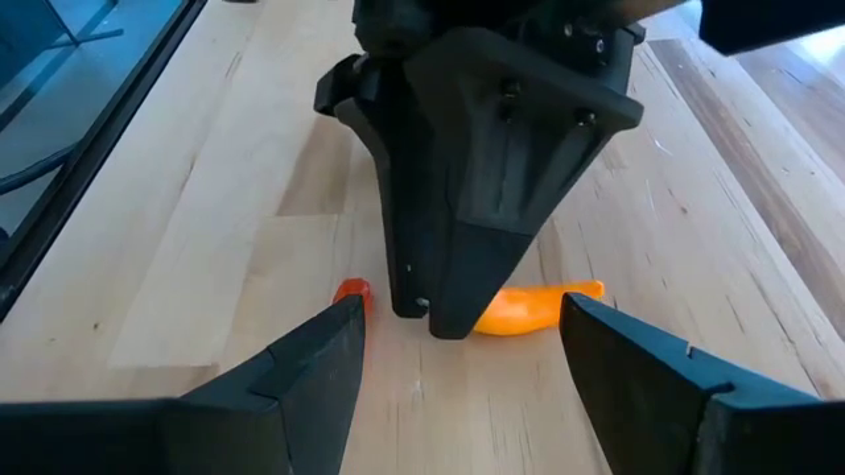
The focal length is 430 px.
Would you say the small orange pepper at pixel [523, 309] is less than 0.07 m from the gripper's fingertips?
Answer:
yes
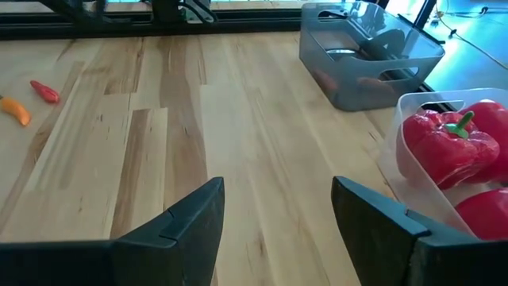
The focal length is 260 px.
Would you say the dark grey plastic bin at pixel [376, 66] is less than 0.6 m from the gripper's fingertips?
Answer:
yes
